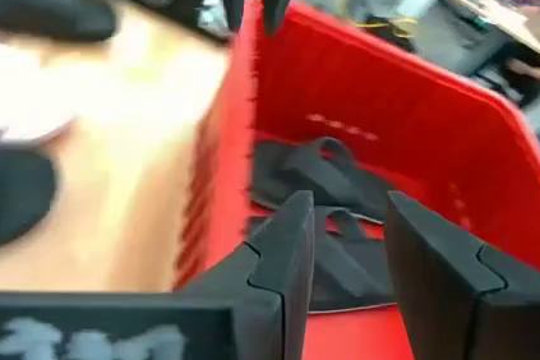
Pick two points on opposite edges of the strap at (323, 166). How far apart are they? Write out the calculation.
Actual size ≈ 10.8 cm
Opposite edges: (299, 147), (361, 196)
Apparent size = √((361 - 299)² + (196 - 147)²) = 79 px
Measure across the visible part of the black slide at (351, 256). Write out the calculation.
Actual size ≈ 11.2 cm
Opposite edges: (351, 216), (351, 310)
Apparent size = 310 - 216 = 94 px
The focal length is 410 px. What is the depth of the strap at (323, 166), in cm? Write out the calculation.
Distance from the camera = focal length × actual size / apparent size = 410 × 10.8 / 79 = 56.1 cm
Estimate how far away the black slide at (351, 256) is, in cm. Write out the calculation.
Distance from the camera = focal length × actual size / apparent size = 410 × 11.2 / 94 = 48.9 cm
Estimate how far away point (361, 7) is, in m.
3.074
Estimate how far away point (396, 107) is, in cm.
59.6
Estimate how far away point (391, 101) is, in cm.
58.7
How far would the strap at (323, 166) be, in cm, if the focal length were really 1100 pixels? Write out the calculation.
Distance from the camera = focal length × actual size / apparent size = 1100 × 10.8 / 79 = 150.4 cm
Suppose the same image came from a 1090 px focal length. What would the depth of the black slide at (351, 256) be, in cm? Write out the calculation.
Distance from the camera = focal length × actual size / apparent size = 1090 × 11.2 / 94 = 129.9 cm
